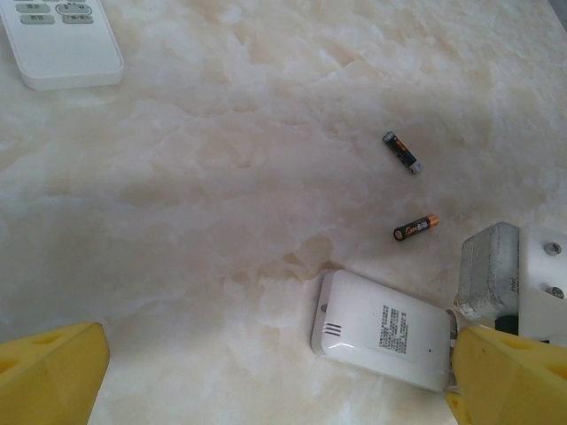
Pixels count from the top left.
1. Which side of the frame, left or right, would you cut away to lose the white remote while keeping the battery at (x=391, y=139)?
left
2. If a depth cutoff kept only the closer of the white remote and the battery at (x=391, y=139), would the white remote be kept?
yes
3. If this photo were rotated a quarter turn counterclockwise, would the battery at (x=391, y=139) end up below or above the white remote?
above
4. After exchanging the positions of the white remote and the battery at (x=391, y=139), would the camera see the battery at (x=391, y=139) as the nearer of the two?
yes
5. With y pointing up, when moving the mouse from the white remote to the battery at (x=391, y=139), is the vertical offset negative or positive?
negative
